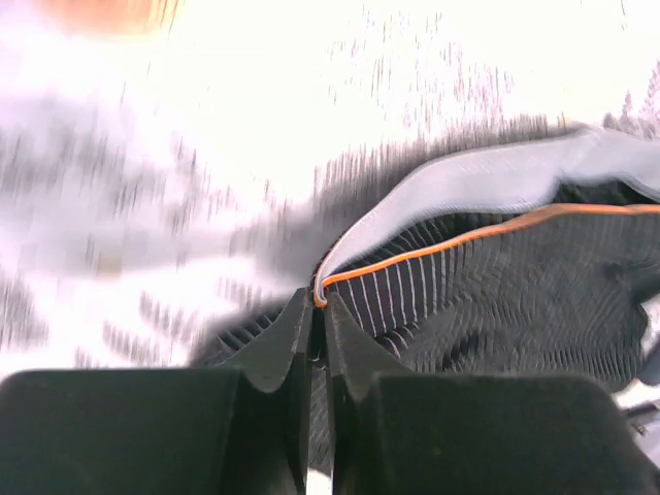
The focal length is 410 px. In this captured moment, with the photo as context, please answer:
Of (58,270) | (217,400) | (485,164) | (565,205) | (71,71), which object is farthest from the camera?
(565,205)

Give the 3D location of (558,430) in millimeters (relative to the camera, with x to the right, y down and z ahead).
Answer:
(18, 14, 31)

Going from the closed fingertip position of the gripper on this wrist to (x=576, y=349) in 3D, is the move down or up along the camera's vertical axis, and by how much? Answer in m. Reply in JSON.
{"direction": "down", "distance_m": 0.054}

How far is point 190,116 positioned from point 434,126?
0.094m

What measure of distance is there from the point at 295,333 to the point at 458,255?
0.369 ft

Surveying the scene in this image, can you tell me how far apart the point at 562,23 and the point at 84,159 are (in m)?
0.180

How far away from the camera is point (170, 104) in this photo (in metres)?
0.124

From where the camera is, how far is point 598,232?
0.743ft

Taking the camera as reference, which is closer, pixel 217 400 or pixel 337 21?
pixel 217 400

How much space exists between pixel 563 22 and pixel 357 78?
89 millimetres

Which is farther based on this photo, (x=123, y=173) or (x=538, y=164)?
(x=538, y=164)

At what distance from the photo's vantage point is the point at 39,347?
154 mm

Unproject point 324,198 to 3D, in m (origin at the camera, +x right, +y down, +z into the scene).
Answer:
(0.001, -0.021, 0.162)

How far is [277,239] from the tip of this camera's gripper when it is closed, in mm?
32

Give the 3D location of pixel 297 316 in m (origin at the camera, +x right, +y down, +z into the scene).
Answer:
(-0.007, 0.019, 0.116)

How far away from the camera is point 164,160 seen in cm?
13.2

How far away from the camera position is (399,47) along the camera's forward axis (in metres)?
0.139

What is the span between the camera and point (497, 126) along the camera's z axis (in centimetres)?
17.3

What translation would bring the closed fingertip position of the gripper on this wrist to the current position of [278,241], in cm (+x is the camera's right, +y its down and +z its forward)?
(-1.6, -2.2, 1.7)

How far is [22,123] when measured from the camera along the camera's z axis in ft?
0.370

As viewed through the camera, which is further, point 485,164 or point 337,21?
point 485,164

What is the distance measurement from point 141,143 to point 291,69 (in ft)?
0.175

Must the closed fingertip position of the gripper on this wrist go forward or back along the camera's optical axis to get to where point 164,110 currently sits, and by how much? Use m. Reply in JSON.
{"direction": "back", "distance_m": 0.025}

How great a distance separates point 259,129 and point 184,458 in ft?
0.394

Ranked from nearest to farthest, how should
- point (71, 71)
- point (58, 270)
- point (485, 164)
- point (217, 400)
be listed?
1. point (217, 400)
2. point (71, 71)
3. point (58, 270)
4. point (485, 164)

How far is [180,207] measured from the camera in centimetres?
14.3

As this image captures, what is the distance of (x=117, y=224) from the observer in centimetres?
13.8
